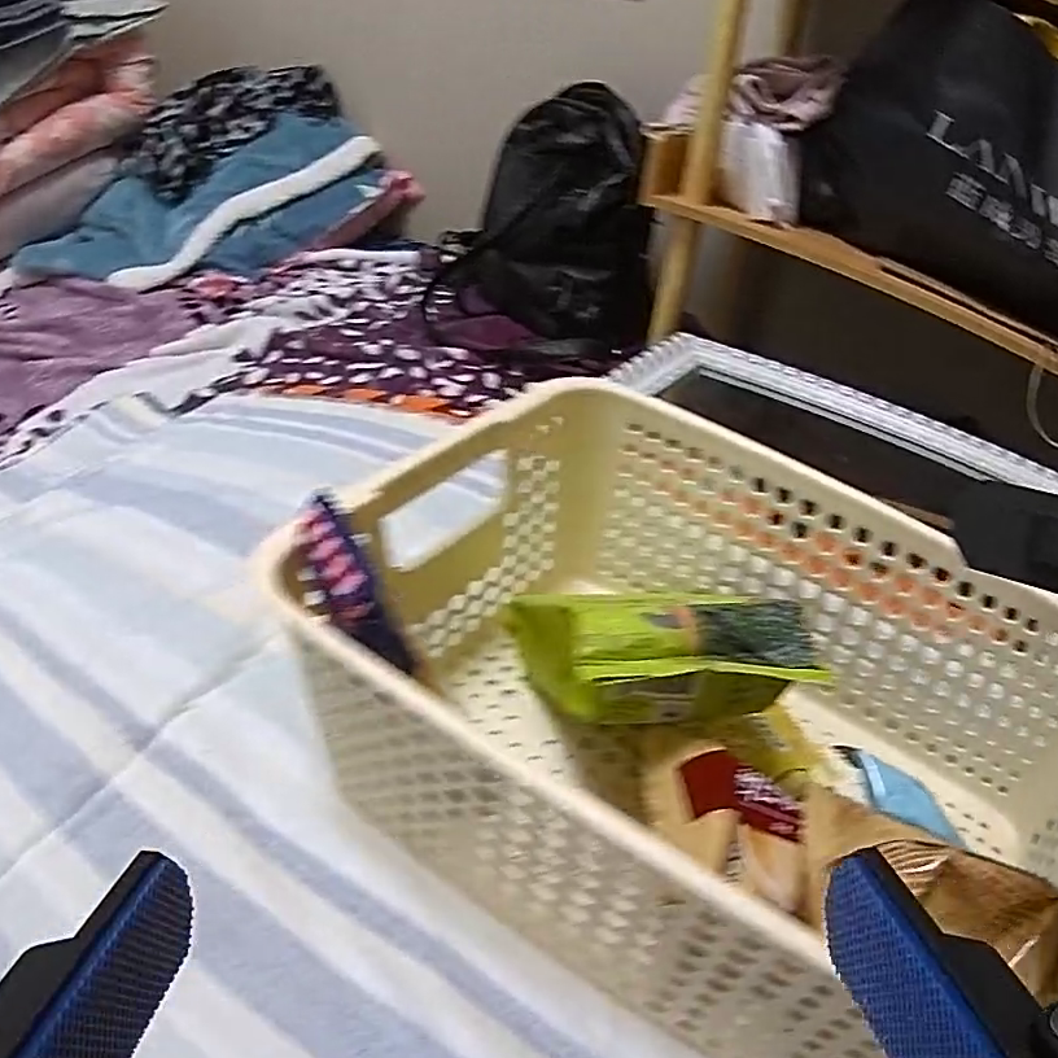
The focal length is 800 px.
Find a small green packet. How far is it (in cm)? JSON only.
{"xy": [599, 656], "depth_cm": 22.3}
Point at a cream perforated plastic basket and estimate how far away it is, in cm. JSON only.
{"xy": [1039, 720], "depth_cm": 27.3}
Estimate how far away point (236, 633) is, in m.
0.36
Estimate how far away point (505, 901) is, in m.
0.25
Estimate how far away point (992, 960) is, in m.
0.08
